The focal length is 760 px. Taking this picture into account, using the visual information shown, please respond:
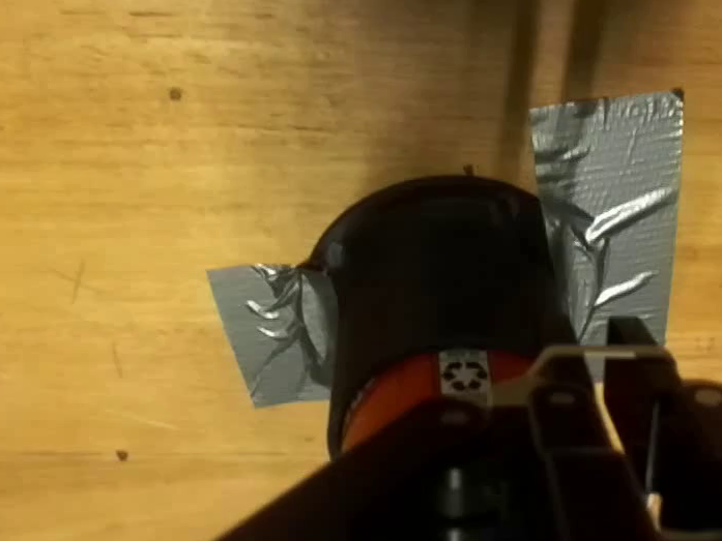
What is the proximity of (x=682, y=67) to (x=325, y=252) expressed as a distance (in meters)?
0.13

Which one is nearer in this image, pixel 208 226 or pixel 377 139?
pixel 377 139

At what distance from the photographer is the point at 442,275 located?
0.22 metres

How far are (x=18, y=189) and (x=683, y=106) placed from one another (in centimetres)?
21.0

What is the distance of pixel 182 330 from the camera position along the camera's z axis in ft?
0.96

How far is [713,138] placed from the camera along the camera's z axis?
0.23 meters

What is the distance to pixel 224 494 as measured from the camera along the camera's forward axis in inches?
13.96

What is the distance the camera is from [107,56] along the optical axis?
8.83 inches

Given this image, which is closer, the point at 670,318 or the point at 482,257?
the point at 482,257

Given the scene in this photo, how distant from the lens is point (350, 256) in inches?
9.74

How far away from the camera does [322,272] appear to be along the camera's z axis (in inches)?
10.51

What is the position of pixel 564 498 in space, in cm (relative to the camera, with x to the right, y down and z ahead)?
(2.5, 2.8, 9.2)

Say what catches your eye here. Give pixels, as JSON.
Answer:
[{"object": "rubber band", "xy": [610, 354]}]

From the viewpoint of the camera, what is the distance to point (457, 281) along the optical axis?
0.22 metres

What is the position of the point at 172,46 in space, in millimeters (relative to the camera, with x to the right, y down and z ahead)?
(-52, -63, 221)

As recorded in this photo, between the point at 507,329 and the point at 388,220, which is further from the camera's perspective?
the point at 388,220

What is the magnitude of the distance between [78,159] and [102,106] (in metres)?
0.02

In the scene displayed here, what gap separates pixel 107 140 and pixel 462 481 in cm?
17.2
